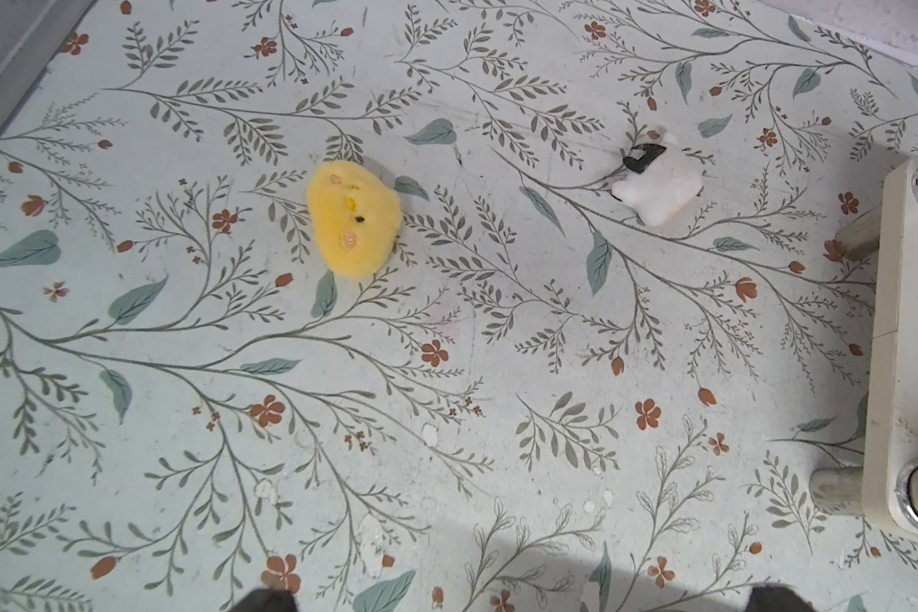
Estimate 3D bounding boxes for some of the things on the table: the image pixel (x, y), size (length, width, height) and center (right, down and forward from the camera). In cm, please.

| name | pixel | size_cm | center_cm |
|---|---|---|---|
| yellow plush toy | [356, 219] | [5.3, 5.0, 2.8] | [-5.7, -4.0, 29.1] |
| white plush toy | [660, 182] | [4.5, 4.5, 2.6] | [12.1, -6.8, 30.0] |

